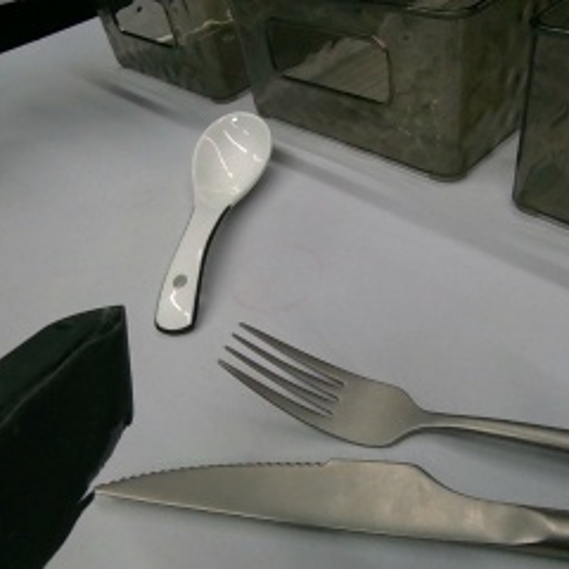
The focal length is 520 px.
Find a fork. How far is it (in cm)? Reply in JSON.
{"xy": [352, 406], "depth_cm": 16.5}
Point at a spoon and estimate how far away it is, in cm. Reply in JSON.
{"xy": [233, 145], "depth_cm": 26.7}
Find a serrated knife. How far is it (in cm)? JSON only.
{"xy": [366, 496], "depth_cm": 14.3}
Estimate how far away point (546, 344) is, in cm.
17.0
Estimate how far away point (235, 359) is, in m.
0.188
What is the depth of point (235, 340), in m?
0.194
